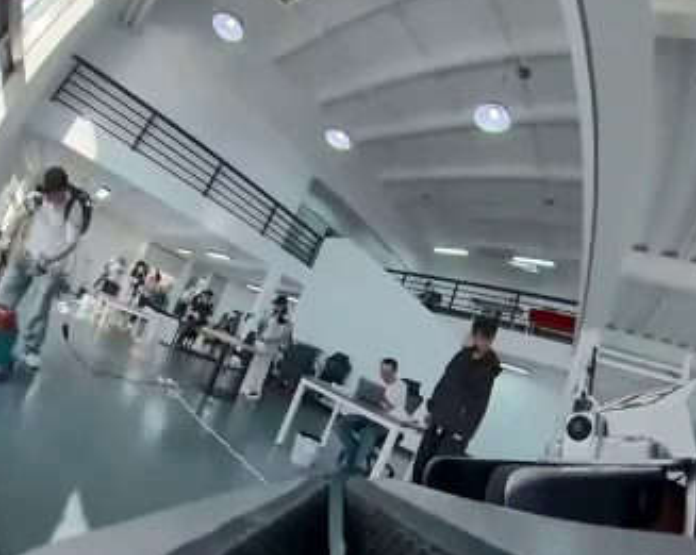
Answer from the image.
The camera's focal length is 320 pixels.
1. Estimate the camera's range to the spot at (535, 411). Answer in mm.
It's 5888 millimetres away.
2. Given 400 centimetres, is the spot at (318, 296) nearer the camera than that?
no
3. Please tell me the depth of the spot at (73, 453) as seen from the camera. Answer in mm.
1229 millimetres from the camera.
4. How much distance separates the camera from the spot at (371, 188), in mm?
I'd say 9037 millimetres.
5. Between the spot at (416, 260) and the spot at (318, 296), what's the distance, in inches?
Somewhere around 210.1 inches.
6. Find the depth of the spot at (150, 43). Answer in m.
I'd say 4.497 metres.
